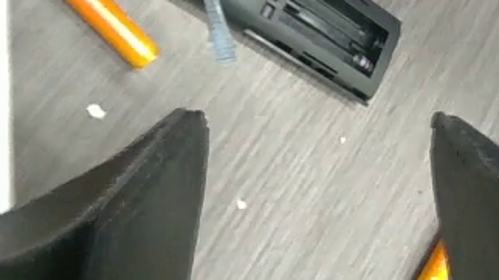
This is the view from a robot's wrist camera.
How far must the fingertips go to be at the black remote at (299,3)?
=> Around 0.089 m.
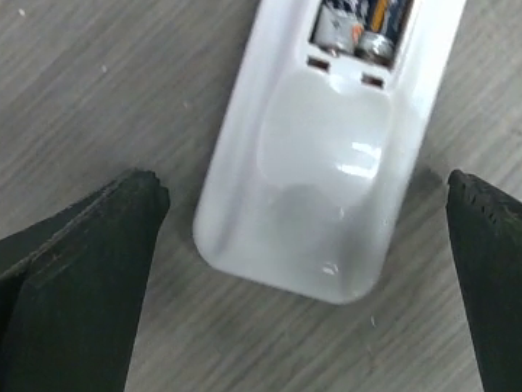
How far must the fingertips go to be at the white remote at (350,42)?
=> Around 0.040 m.
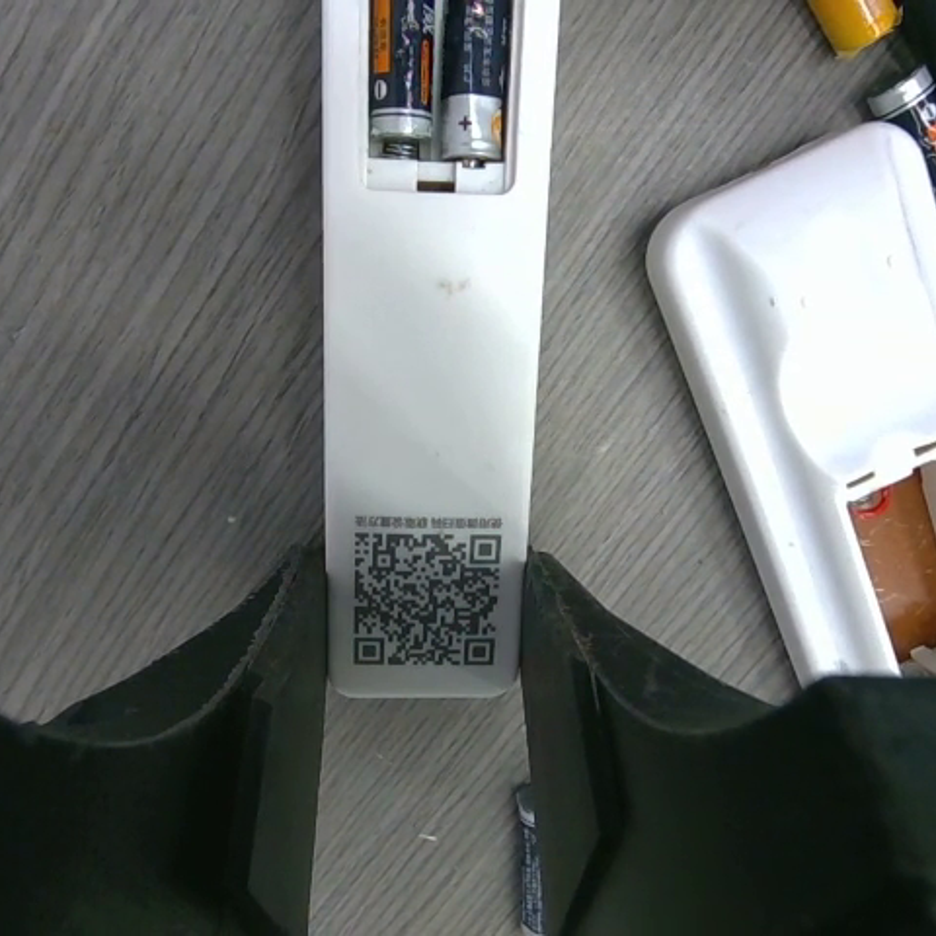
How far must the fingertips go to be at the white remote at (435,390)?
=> Around 0.041 m.
